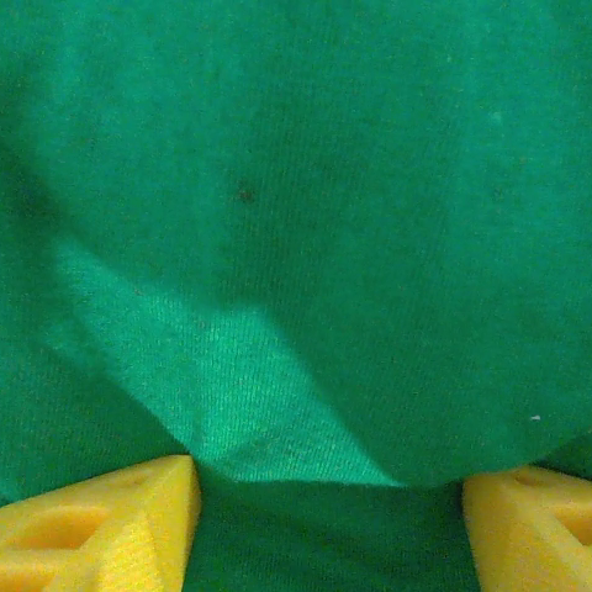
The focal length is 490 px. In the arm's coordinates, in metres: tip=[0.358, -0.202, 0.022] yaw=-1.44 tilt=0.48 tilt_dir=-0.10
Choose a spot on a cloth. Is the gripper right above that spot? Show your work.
Cloth: pixel (358, 253)
Where the gripper would land: (328, 480)
Gap right in the image ≈ 0.003 m
Gap up in the image ≈ 0.042 m
Image right, in the arm's axes = (cos(yaw), sin(yaw)) = (cos(-1.44), sin(-1.44)) = (0.130, -0.991)
Image up, in the arm's axes = (-sin(yaw), cos(yaw)) = (0.991, 0.130)
Move = gap right · image right + gap up · image up = 0.003 · (0.130, -0.991) + 0.042 · (0.991, 0.130) = (0.042, 0.002) m
Goal = tip + move = (0.358, -0.202) + (0.042, 0.002) = (0.400, -0.200) m
Length of the move = √(0.042² + 0.002²) = 0.042 m
Lined up (within 0.02 m)? 0.042 ≥ 0.02, so no
